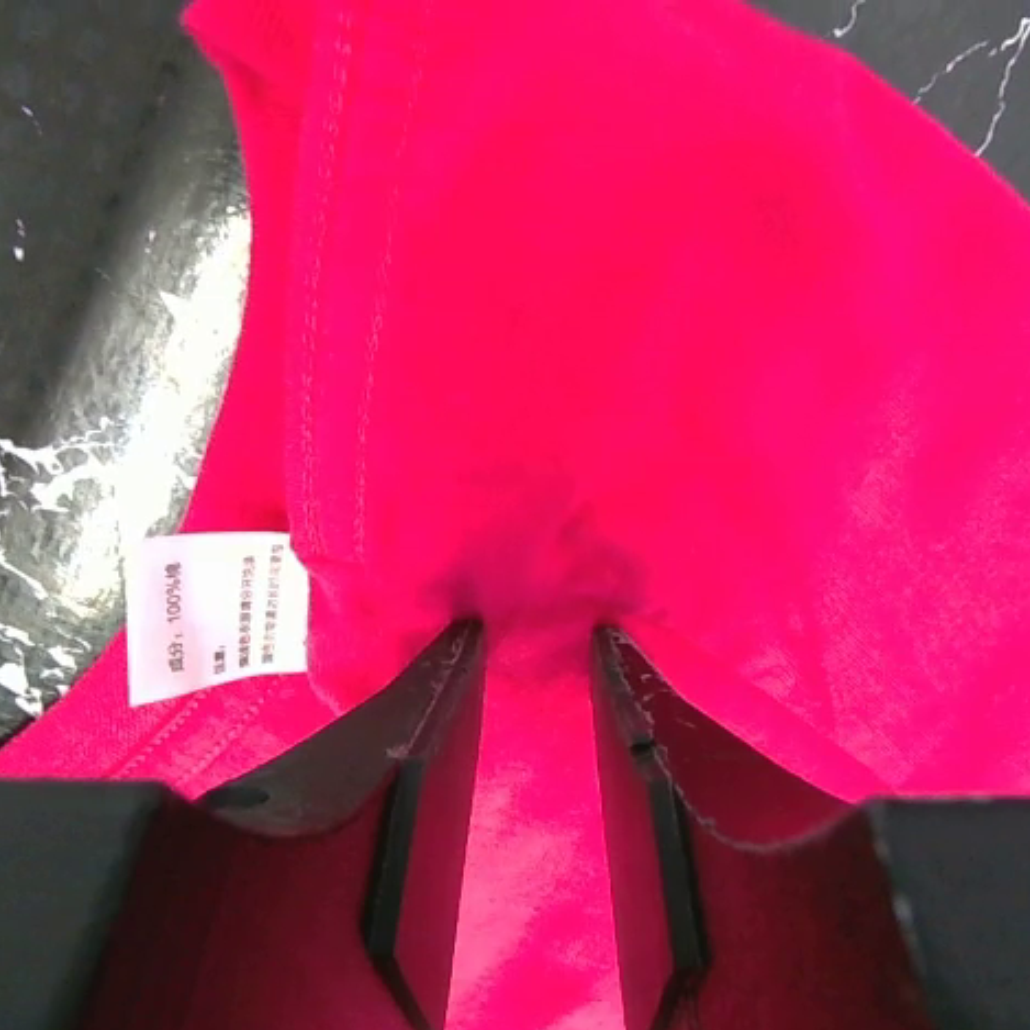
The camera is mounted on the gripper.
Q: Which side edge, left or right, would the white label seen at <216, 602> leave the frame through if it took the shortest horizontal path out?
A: left
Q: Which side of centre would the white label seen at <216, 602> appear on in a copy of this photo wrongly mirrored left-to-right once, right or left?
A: right
